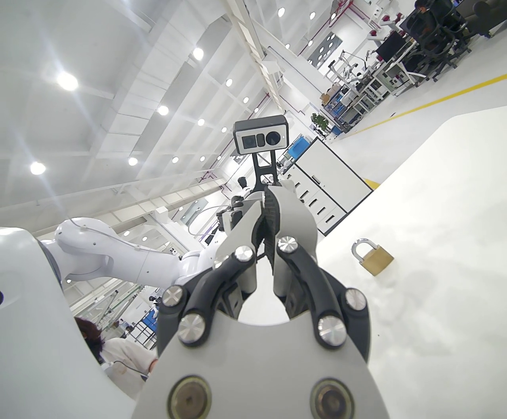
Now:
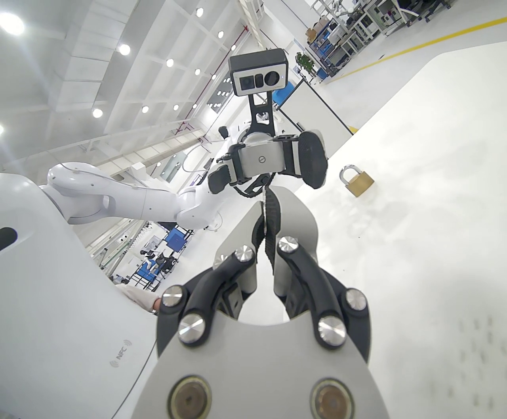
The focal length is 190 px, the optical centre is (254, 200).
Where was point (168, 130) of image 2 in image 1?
[193, 178]
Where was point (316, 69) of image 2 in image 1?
[330, 126]
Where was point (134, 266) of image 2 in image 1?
[142, 312]
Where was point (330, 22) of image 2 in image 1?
[342, 88]
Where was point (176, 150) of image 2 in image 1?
[198, 197]
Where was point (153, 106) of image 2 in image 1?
[182, 157]
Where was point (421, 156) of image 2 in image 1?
[444, 233]
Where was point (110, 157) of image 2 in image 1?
[138, 200]
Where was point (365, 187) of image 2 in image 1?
[383, 265]
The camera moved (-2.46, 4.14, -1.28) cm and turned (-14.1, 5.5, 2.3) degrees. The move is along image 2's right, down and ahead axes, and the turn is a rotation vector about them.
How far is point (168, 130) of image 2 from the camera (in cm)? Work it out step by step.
Same point in image 1: (193, 178)
Lens distortion: small
With the camera's turn undone = (193, 178) rotated by (14.1, -5.5, -2.3) degrees = (166, 129)
Shift in x = 166 - 168 = -2 px, too small to triangulate
Depth by eye ≈ 562.0 cm
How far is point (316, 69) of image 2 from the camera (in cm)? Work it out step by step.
Same point in image 1: (330, 126)
Lens distortion: small
With the camera's turn undone = (330, 126) rotated by (14.1, -5.5, -2.3) degrees = (314, 66)
Shift in y = 66 - 69 = -3 px, too small to triangulate
Depth by eye ≈ 535.3 cm
